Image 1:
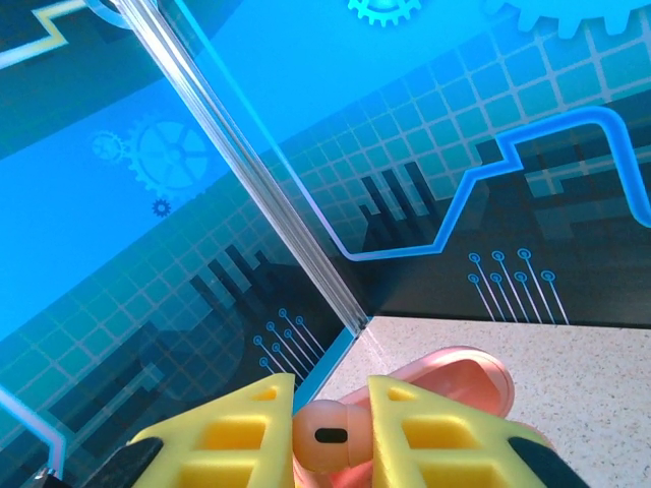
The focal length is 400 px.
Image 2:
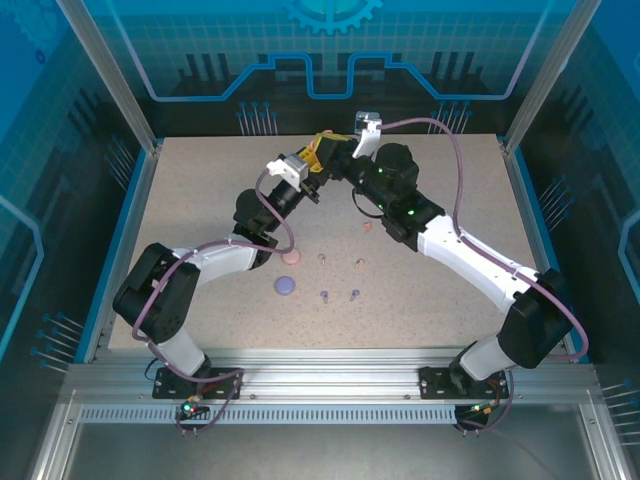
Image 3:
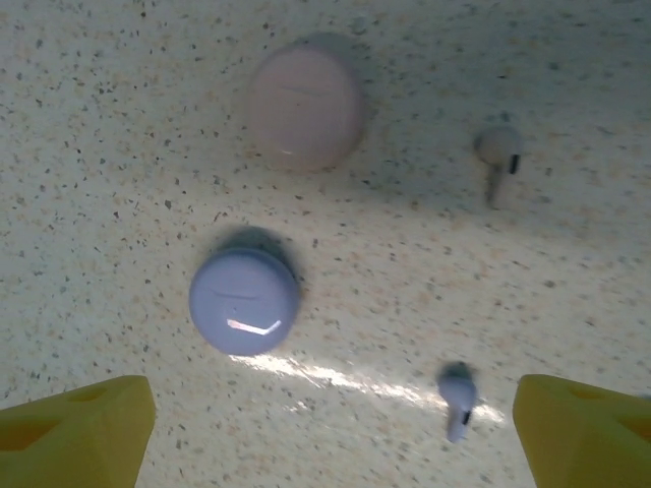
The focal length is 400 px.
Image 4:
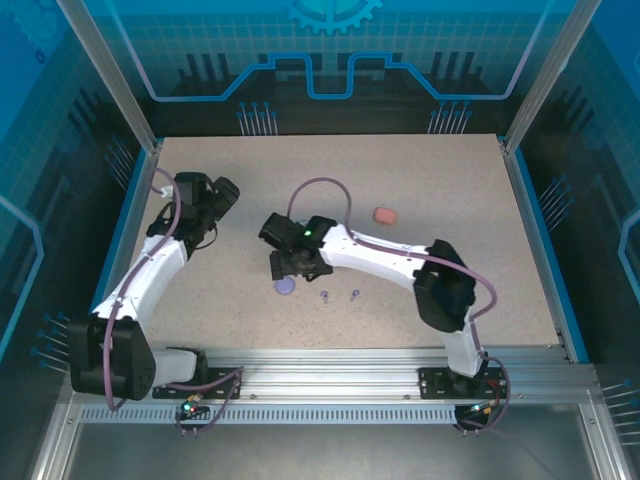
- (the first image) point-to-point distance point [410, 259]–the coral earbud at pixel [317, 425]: 24.2 inches.
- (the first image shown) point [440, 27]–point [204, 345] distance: 23.2 inches.
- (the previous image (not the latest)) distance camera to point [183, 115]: 7.2 inches.
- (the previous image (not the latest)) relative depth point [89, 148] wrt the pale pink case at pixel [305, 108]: 1.4 inches.
